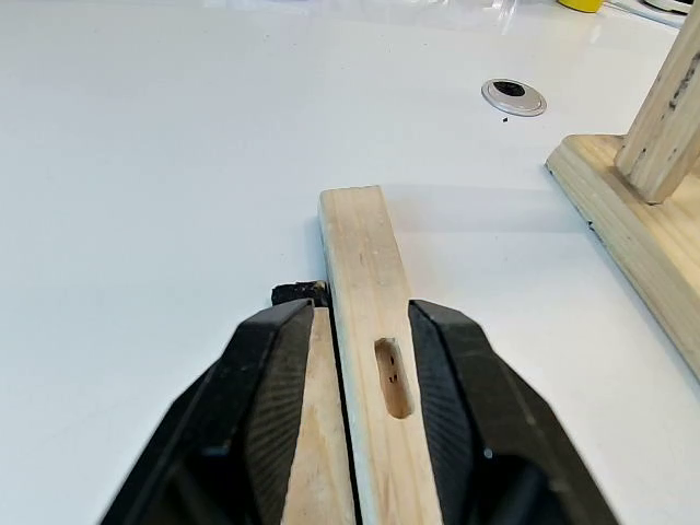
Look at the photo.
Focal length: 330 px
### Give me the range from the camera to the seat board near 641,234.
roughly 19.4 cm

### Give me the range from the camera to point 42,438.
roughly 12.3 cm

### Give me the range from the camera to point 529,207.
roughly 22.8 cm

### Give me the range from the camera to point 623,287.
roughly 19.8 cm

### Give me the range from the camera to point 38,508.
roughly 11.2 cm

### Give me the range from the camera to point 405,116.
roughly 27.3 cm

